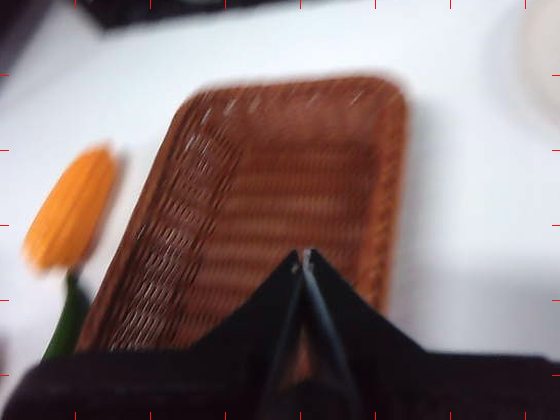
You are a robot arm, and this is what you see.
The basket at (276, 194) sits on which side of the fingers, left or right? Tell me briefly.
My answer: left.
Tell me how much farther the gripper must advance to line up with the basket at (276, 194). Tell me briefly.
About 23.4 centimetres.
